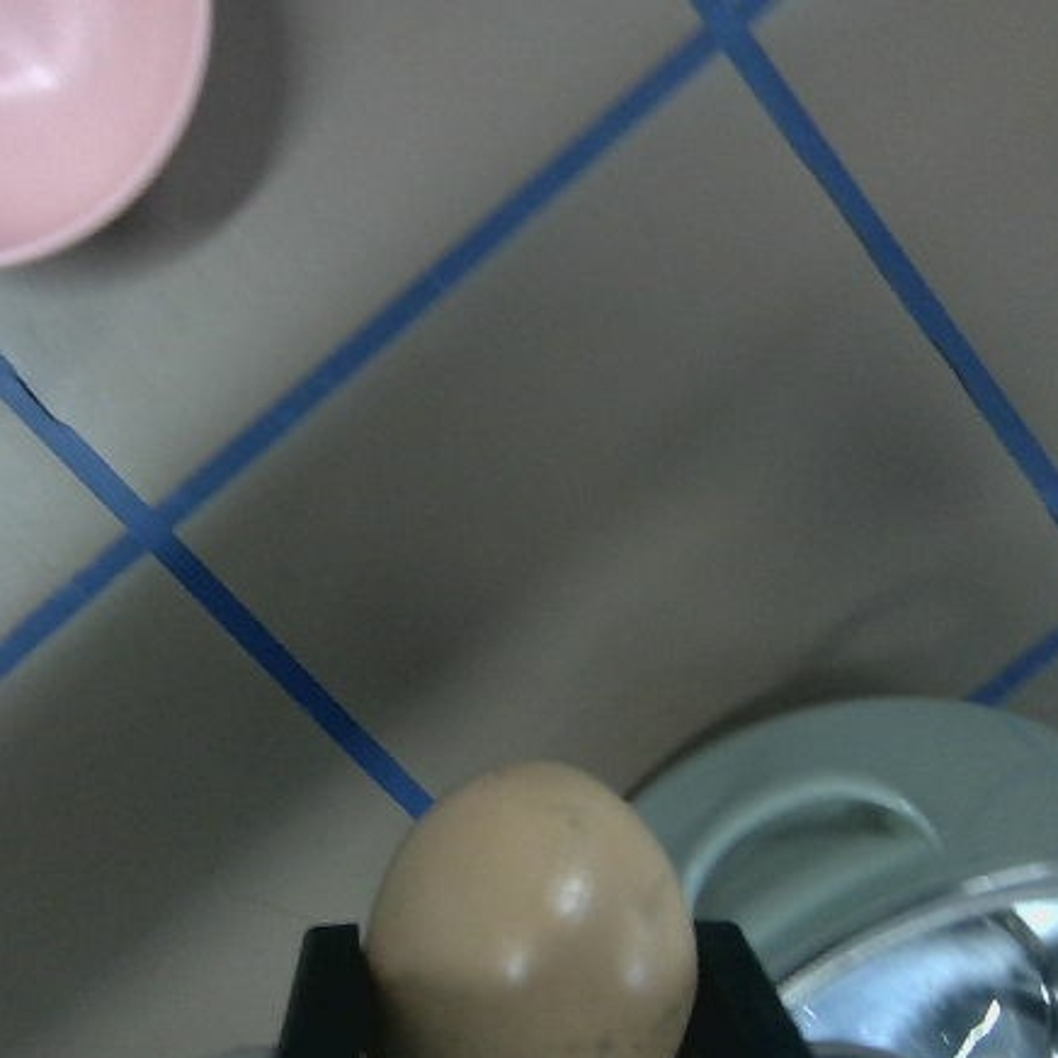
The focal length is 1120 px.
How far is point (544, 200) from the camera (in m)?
0.35
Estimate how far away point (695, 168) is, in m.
0.35
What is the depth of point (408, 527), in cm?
37.0
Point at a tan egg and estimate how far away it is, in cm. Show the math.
Position in the image: (530, 945)
Endpoints: (370, 963), (695, 963)
Apparent size = 695 - 370 = 325 px
Actual size ≈ 4.1 cm
Distance from the camera = focal length × actual size / apparent size = 1120 × 4.1 / 325 = 14.1 cm
